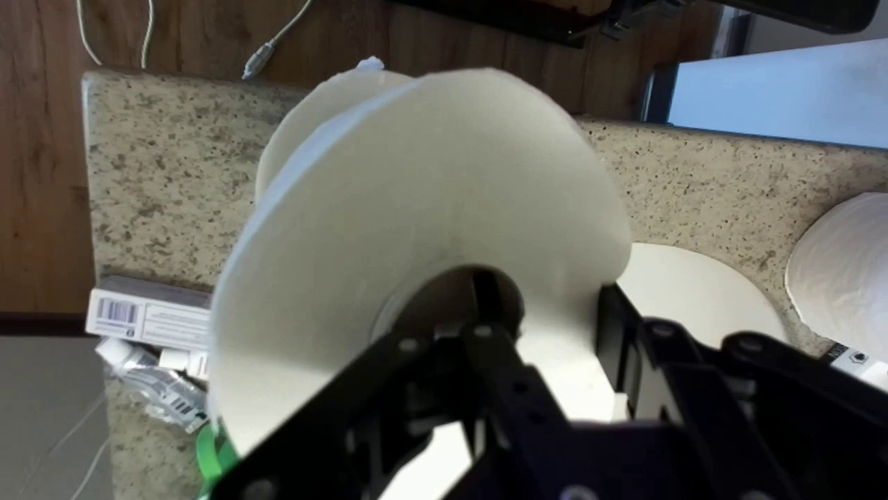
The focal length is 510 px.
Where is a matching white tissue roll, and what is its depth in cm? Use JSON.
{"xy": [837, 269], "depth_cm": 41.8}
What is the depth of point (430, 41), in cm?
117.1
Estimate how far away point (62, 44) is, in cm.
105.1
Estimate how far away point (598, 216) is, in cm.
13.8
